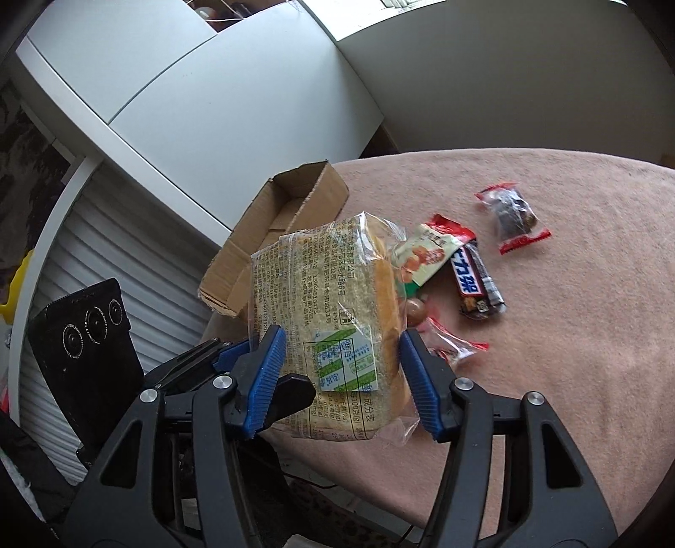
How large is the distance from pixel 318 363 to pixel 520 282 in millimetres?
180

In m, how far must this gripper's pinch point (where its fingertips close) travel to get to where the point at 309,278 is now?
0.034

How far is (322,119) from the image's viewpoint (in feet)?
1.944

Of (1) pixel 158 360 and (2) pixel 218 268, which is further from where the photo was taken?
(1) pixel 158 360

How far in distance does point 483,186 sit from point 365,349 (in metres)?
0.246

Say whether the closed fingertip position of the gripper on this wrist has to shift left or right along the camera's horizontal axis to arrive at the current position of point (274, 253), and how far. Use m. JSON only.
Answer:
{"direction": "left", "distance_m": 0.037}

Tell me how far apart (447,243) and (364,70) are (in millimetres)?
697

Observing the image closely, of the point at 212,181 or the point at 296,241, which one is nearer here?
the point at 296,241

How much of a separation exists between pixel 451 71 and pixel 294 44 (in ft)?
1.363

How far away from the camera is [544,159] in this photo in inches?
8.51

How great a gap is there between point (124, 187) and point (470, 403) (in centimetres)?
62.5

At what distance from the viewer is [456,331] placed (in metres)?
0.196

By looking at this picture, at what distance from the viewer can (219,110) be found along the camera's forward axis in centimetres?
40.7

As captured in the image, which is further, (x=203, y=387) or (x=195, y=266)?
(x=195, y=266)

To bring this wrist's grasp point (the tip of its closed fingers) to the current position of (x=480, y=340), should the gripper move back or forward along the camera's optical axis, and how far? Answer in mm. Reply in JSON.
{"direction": "forward", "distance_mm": 50}

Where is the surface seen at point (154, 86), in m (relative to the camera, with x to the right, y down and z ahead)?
(-0.336, -0.329, 0.296)

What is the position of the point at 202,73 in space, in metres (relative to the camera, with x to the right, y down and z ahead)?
(-0.269, -0.381, 0.356)

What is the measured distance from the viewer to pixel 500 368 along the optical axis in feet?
0.518

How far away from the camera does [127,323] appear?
12.3 centimetres

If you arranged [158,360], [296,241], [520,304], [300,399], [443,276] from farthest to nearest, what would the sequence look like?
[158,360]
[443,276]
[520,304]
[296,241]
[300,399]

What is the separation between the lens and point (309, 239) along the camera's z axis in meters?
0.136

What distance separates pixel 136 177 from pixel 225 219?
198 mm

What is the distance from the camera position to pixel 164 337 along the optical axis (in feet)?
1.669

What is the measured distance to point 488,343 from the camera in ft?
0.571

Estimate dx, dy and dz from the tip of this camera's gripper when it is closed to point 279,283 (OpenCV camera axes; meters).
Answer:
(-0.033, -0.027, 0.007)

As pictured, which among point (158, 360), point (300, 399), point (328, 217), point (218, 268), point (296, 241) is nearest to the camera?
point (300, 399)

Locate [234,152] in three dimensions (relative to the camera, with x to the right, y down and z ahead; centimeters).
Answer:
(-20.7, -22.6, 45.4)
